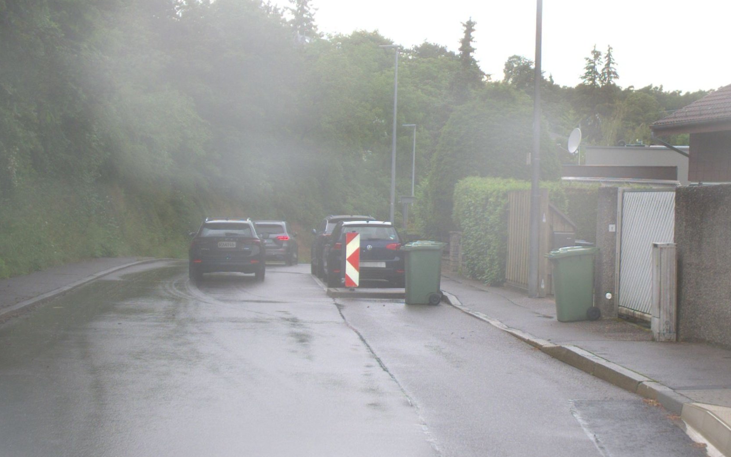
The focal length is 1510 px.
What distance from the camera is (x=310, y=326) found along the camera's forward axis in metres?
28.0

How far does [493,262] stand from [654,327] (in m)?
11.4

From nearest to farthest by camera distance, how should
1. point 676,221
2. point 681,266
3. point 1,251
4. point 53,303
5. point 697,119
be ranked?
point 681,266 → point 676,221 → point 53,303 → point 1,251 → point 697,119

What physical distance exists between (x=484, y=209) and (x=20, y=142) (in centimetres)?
1062

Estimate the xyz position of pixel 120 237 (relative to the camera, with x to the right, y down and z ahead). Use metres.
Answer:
(-8.11, 0.31, 50.09)

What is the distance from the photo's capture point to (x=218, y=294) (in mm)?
27850

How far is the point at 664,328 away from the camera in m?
17.8

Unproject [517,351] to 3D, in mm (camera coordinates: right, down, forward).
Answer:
(1762, 1408, 17486)

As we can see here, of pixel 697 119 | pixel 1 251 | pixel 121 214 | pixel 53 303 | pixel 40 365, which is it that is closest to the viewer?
pixel 40 365

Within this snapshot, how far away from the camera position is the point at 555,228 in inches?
1040

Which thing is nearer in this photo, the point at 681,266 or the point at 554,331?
the point at 681,266

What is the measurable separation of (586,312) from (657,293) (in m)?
1.48

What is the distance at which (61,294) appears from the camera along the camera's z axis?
26128mm

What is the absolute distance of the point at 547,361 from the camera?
1652cm

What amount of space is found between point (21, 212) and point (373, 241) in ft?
37.1

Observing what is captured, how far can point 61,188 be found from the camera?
42.4m

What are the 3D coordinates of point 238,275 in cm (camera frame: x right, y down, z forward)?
(-236, 86, 2800)

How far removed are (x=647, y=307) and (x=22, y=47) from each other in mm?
10295

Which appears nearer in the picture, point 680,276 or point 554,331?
point 680,276

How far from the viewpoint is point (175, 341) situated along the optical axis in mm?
17904

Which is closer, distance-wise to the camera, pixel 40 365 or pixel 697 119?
pixel 40 365

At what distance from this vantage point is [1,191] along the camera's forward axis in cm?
3457

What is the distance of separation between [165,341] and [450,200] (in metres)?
21.4
